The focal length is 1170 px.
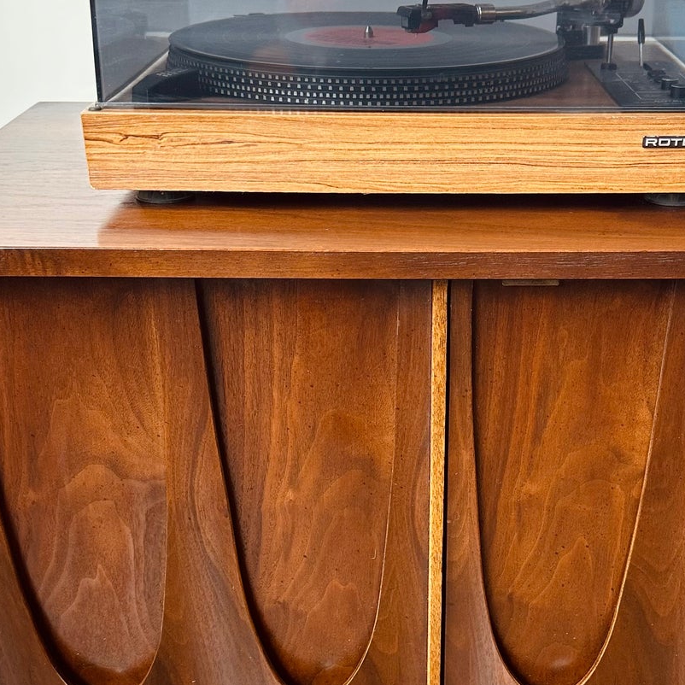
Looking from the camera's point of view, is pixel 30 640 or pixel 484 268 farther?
pixel 30 640

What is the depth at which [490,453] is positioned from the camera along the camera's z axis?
1119 mm

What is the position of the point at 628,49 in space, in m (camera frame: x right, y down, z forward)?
(0.27, -0.27, 1.11)

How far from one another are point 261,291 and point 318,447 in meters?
0.16

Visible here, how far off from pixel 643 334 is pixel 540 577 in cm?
27

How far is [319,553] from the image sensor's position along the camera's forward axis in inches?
45.8

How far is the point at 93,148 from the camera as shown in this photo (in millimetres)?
1095

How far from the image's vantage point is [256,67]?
1084 mm

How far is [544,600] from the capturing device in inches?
46.1

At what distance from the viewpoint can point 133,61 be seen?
3.64 feet

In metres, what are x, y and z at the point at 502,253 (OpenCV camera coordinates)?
(0.14, -0.08, 1.00)

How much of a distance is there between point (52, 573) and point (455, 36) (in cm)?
65

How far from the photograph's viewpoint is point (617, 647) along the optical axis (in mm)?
1169

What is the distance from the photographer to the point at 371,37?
109 centimetres

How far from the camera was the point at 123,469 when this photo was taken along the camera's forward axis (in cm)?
114

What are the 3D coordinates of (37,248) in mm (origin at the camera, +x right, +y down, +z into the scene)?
(-256, -78, 1020)

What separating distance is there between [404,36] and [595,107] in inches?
7.3

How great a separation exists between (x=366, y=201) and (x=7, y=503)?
456mm

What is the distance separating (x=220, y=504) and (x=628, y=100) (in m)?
0.54
